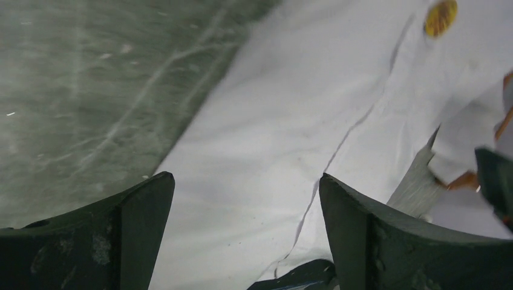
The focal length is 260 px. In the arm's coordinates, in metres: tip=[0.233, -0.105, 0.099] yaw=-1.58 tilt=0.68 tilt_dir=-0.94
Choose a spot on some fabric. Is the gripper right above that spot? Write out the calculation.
Fabric: pixel (336, 96)
Going straight down, the gripper lands at: (190, 123)
Offset right in the picture ~ 0.161 m
Offset up in the picture ~ -0.001 m
Picture right, in the arm's axes = (cos(yaw), sin(yaw)) = (cos(-1.58), sin(-1.58)) = (-0.009, -1.000)
Picture up, in the arm's axes = (-sin(yaw), cos(yaw)) = (1.000, -0.009)
Move = offset right * picture right + offset up * picture up = 0.161 * (-0.009, -1.000) + (-0.001) * (1.000, -0.009) = (-0.002, -0.161) m
New position = tip + move = (0.233, -0.105) + (-0.002, -0.161) = (0.231, -0.266) m
Length of the move = sqrt((-0.002)**2 + (-0.161)**2) = 0.161 m
Lined up (within 0.02 m)? 0.161 >= 0.02, so no
